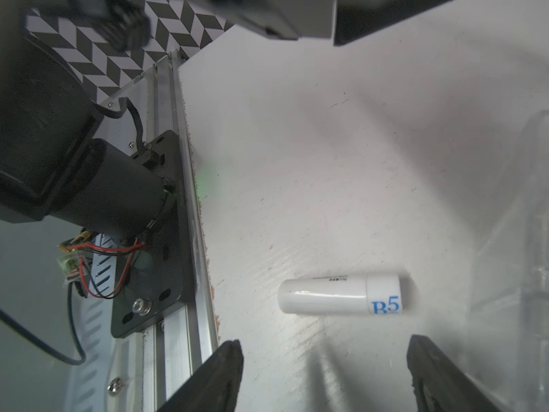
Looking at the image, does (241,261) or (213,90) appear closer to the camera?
(241,261)

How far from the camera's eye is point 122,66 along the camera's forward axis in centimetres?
43.9

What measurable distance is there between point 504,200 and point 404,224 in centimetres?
5.4

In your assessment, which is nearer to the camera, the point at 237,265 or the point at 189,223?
the point at 237,265

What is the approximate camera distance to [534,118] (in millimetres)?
118

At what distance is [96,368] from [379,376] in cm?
20.0

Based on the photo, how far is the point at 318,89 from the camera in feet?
0.712

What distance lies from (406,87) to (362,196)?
0.097m

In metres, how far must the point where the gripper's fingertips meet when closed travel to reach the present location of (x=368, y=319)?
0.040

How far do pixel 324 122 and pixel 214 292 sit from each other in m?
0.153

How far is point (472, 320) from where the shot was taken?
9.4 cm

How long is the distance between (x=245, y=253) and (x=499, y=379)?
15.1cm

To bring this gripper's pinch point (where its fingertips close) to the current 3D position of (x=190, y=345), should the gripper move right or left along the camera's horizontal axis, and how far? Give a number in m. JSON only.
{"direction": "left", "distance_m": 0.075}

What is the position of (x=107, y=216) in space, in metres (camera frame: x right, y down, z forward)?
(-0.120, 0.008, 0.191)

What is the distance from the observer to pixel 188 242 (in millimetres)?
200

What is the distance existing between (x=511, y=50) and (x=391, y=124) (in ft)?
0.318

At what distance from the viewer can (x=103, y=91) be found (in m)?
0.458

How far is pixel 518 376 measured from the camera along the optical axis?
7.9 cm

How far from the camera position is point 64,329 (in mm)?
222

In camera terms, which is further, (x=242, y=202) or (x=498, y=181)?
(x=242, y=202)

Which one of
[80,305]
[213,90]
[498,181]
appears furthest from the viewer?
[213,90]

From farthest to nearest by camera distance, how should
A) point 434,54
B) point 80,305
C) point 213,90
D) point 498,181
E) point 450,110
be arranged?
point 213,90 > point 80,305 > point 434,54 > point 450,110 > point 498,181

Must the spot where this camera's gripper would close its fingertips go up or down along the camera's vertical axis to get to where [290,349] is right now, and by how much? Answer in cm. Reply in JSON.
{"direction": "down", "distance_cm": 2.2}

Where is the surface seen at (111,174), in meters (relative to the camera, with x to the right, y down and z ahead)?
(-0.113, -0.020, 0.185)

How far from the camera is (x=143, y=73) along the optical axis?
42.1 cm

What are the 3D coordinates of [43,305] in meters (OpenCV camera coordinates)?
(-0.213, 0.087, 0.251)

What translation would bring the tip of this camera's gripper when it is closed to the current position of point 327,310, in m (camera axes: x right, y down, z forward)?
(0.010, -0.001, 0.032)
